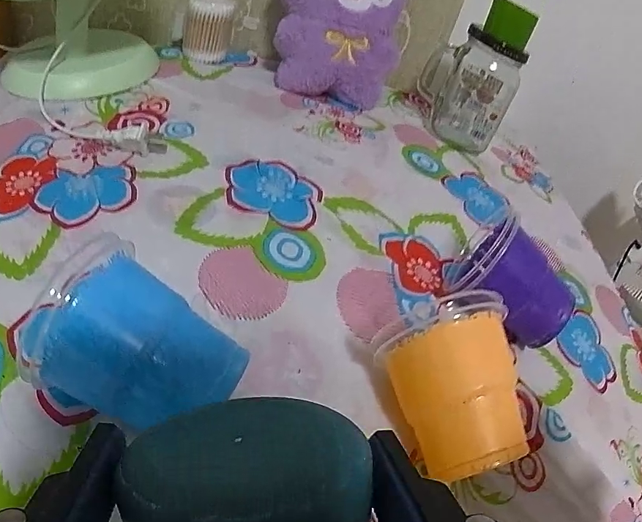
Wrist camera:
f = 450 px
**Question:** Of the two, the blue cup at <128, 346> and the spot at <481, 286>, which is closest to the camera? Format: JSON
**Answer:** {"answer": "blue cup at <128, 346>"}

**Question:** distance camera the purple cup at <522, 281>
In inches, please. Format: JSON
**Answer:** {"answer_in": 10.7}

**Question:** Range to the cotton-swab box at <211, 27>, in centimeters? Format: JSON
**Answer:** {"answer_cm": 45.2}

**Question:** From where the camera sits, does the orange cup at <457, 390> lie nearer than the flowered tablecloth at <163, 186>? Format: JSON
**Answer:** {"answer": true}

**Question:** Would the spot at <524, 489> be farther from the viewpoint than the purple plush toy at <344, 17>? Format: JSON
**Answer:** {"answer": false}

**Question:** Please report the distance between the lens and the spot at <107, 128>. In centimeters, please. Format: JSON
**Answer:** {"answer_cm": 34.2}

